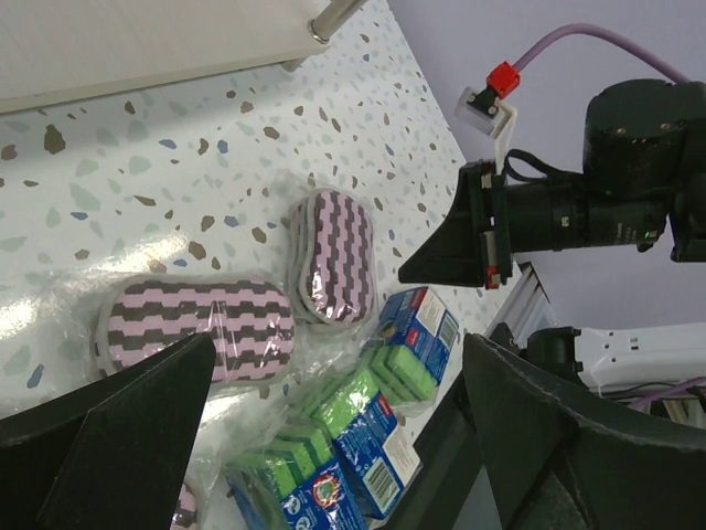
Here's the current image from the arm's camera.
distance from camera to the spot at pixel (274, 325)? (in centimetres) 36cm
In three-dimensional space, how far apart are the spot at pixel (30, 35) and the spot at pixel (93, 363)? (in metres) 0.23m
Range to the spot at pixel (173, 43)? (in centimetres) 36cm
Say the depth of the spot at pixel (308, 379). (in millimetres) 443mm
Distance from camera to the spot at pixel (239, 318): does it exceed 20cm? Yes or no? Yes
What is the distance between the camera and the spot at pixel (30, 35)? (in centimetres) 28cm
